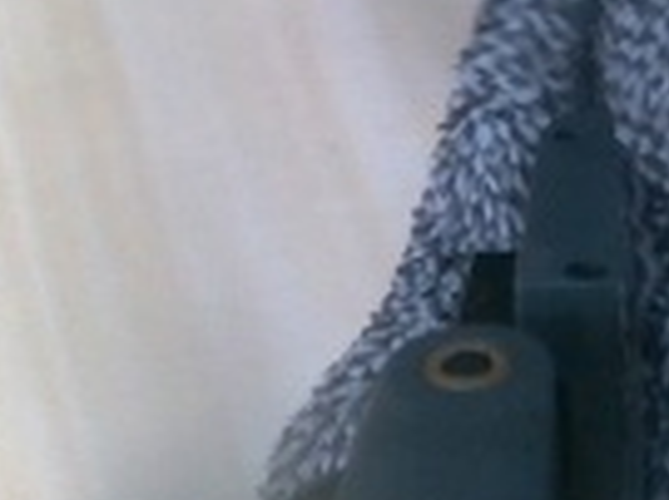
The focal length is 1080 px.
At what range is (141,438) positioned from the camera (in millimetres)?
171

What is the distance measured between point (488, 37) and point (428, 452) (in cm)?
5.2

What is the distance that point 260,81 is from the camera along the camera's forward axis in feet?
0.60

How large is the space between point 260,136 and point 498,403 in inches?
4.61

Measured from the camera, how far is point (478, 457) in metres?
0.06

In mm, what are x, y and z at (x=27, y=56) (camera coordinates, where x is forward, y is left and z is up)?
(217, 55, 37)

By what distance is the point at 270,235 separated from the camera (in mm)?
171

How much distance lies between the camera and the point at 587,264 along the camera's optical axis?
0.08m

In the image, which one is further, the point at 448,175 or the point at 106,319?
the point at 106,319

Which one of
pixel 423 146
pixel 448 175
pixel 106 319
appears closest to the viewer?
pixel 448 175

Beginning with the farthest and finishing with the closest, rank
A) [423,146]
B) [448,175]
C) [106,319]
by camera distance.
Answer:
[106,319] > [423,146] > [448,175]

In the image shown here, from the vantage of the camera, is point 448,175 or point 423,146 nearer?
point 448,175

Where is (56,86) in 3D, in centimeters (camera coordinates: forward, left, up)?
(20.9, 4.8, 3.0)

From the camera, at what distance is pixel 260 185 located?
0.18 m

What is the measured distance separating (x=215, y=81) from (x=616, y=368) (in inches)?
5.00

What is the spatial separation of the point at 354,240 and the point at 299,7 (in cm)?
4.7

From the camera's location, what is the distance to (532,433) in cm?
6.5

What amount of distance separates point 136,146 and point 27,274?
2.7 centimetres

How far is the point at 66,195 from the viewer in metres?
0.20

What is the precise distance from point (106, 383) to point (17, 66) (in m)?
0.07

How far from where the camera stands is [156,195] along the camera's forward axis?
0.613ft

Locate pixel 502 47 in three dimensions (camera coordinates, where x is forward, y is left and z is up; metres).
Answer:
(0.102, -0.016, 0.019)

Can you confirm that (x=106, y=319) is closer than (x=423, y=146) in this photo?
No
